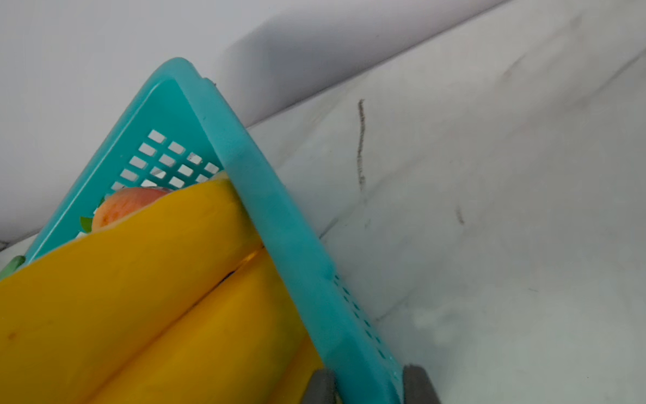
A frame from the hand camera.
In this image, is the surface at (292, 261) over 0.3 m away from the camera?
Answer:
no
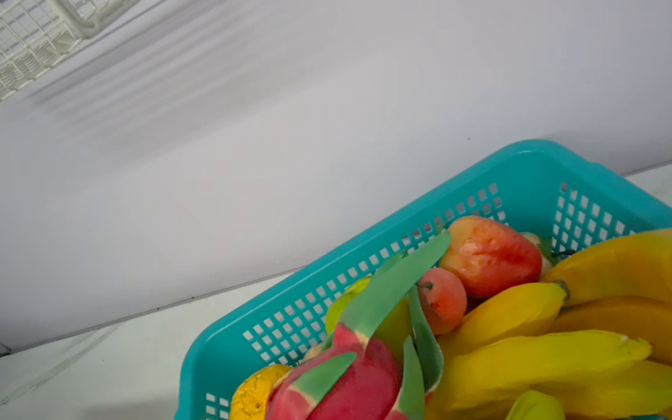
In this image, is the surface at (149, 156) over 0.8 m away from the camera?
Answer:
no
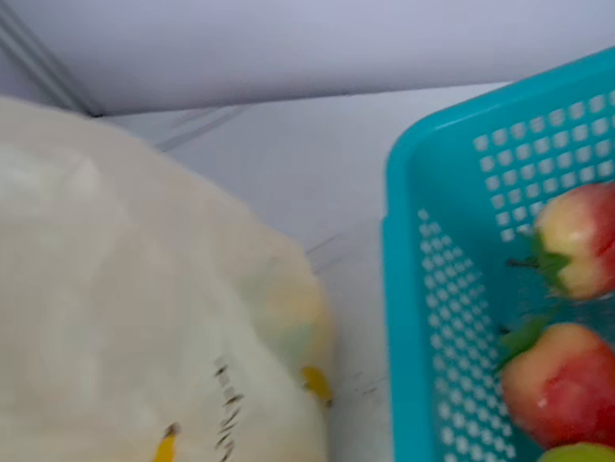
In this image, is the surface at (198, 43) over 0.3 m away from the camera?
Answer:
yes
